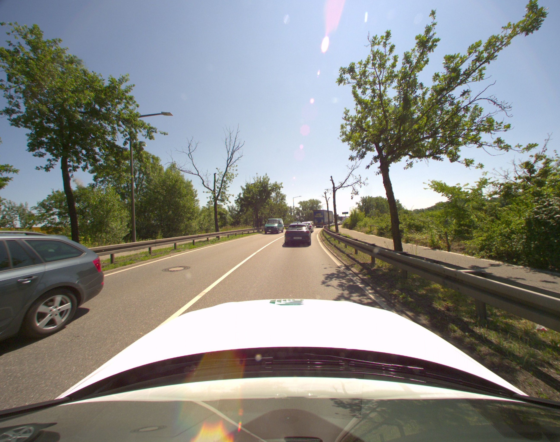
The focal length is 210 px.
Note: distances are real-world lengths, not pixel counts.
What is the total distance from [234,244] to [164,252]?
510 cm

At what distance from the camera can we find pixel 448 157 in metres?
7.65

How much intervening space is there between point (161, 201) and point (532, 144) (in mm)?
22000

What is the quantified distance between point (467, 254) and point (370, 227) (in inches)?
444

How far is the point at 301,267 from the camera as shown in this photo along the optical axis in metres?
6.87

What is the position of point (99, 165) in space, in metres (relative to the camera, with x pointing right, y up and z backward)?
(-6.63, 1.93, -7.53)

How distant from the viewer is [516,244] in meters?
5.75

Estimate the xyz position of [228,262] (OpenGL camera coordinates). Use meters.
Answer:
(-2.12, -1.63, -8.03)

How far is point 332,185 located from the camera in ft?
59.9

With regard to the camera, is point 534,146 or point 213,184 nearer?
point 534,146

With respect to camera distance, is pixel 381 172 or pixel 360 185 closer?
pixel 381 172

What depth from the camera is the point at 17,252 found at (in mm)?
3345

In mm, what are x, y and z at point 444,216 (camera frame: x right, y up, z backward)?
(7954, 177, -10397)

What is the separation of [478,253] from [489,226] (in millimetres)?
1004

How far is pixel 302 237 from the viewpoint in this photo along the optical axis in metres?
12.7

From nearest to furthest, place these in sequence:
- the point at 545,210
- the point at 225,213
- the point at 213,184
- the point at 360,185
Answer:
the point at 545,210 → the point at 360,185 → the point at 213,184 → the point at 225,213

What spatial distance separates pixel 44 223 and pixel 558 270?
34083 mm

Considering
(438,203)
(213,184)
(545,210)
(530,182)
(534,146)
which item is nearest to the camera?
(534,146)

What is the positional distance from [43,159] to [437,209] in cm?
1713

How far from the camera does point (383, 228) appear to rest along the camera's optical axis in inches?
615

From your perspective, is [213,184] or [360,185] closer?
[360,185]

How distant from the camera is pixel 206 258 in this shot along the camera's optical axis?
8911 millimetres

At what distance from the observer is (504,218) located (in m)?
6.26
